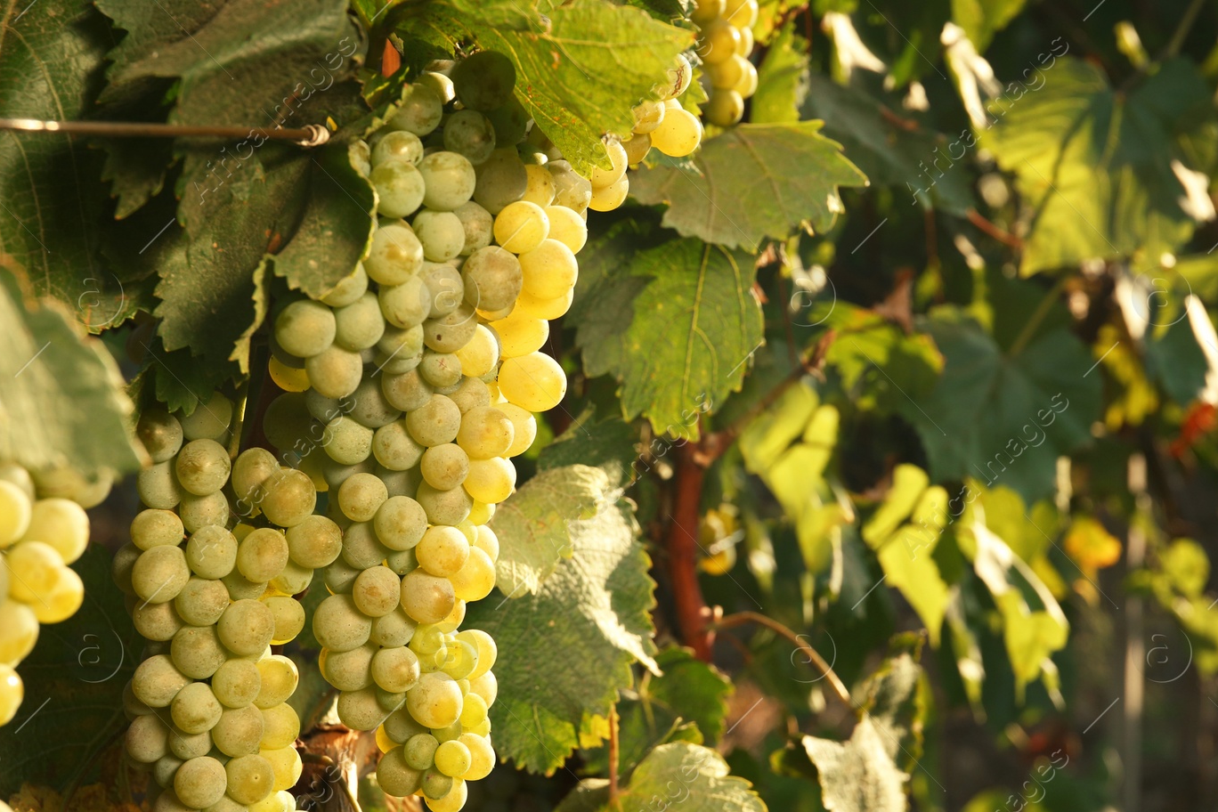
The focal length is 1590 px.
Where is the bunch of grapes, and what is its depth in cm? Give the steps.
Pixel: (434, 406)
Edges: (389, 793), (480, 52)
Apparent size = sqrt((480 - 389)**2 + (793 - 52)**2) = 747 px
True size ~ 20.3 cm
Depth = focal length * true size / apparent size = 1590 * 20.3 / 747 = 43.2 cm
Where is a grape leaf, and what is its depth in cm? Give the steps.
Pixel: (571, 643)
Edges: (517, 762), (628, 503)
Apparent size = sqrt((628 - 517)**2 + (762 - 503)**2) = 282 px
True size ~ 9.6 cm
Depth = focal length * true size / apparent size = 1590 * 9.6 / 282 = 54.1 cm
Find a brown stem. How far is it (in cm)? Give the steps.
Pixel: (686, 553)
Edges: (684, 444), (698, 658)
Apparent size = sqrt((698 - 684)**2 + (658 - 444)**2) = 214 px
True size ~ 9.4 cm
Depth = focal length * true size / apparent size = 1590 * 9.4 / 214 = 69.8 cm
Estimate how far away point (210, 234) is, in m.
0.427
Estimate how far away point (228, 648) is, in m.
0.422
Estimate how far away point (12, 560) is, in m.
0.366
